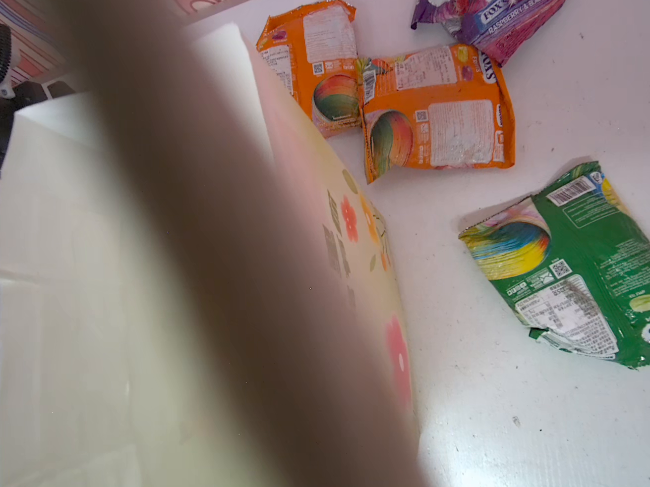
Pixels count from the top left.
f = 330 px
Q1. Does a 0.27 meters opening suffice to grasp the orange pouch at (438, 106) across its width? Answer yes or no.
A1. yes

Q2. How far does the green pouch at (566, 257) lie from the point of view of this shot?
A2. The depth is 0.275 meters.

